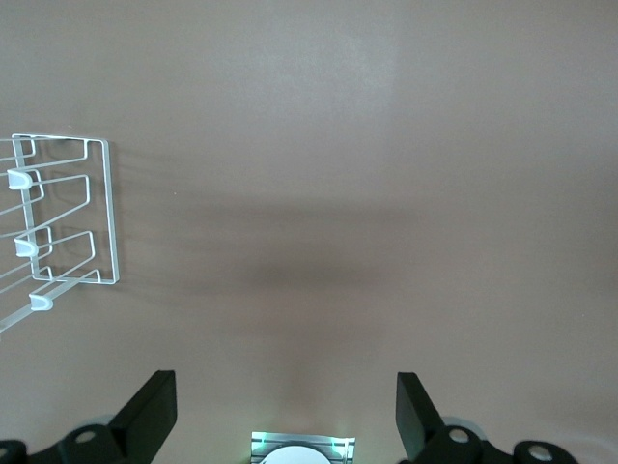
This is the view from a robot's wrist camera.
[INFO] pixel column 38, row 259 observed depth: 59.1 cm
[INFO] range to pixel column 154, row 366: 65.8 cm
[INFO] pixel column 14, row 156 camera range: 54.1 cm
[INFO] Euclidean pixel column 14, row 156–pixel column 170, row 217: 23.5 cm
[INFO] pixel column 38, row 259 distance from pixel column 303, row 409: 51.4 cm
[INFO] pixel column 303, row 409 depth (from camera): 68.3 cm
